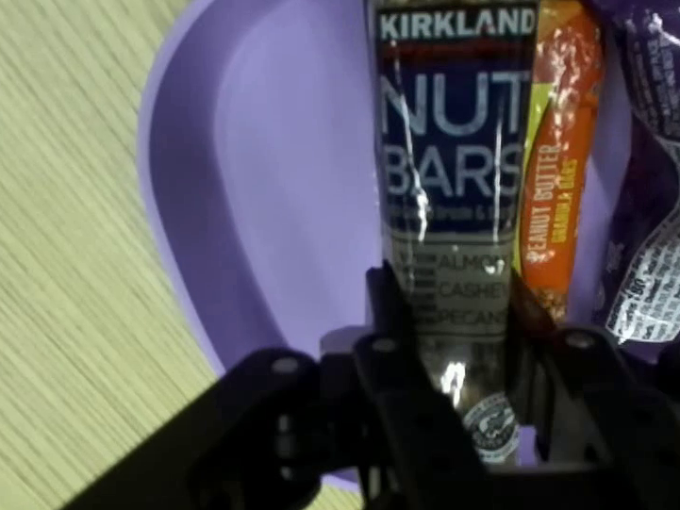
measured distance the shiny bar located at <449, 124> to the point at <352, 237> (cm): 9.6
depth separation the shiny bar located at <449, 124> to the point at <28, 384> (cm): 12.0
closest between the point at <230, 289> and the point at <668, 440>: point at <668, 440>
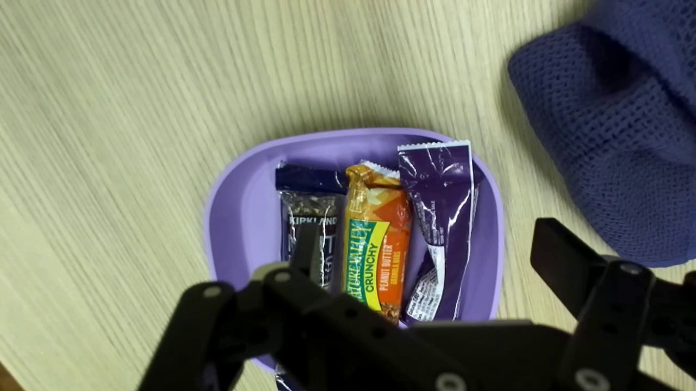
measured distance the purple tray located at <242, 217> to the wrapped bars located at <375, 245> (cm): 9.3
depth separation the point at <335, 114> to the point at <85, 327> (cm): 5.9
closest between the point at <178, 265> and the wrapped bars located at <375, 245>: wrapped bars located at <375, 245>
